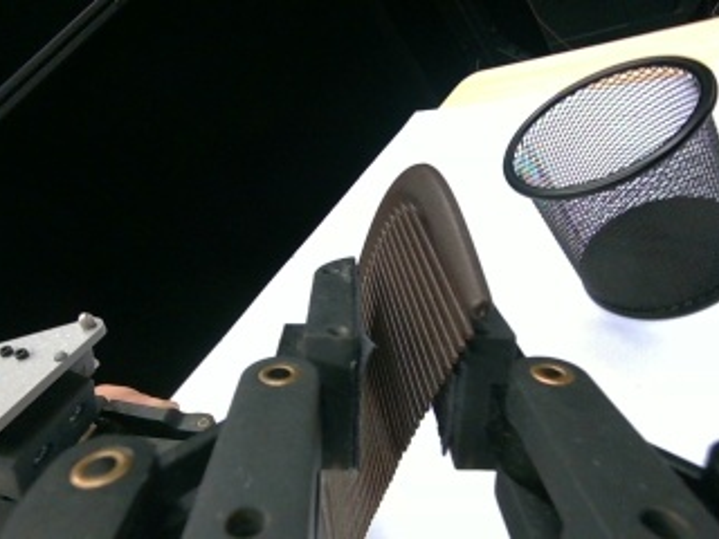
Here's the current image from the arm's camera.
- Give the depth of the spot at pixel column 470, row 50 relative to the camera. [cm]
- Approx. 144.0 centimeters
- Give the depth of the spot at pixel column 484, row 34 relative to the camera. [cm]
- Approx. 141.1 centimeters
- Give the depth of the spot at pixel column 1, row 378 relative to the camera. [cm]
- Approx. 16.5 centimeters
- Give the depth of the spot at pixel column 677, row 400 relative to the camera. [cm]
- Approx. 22.0 centimeters
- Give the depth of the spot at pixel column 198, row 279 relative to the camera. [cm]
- Approx. 124.1 centimeters
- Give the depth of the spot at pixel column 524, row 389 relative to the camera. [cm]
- Approx. 6.8 centimeters
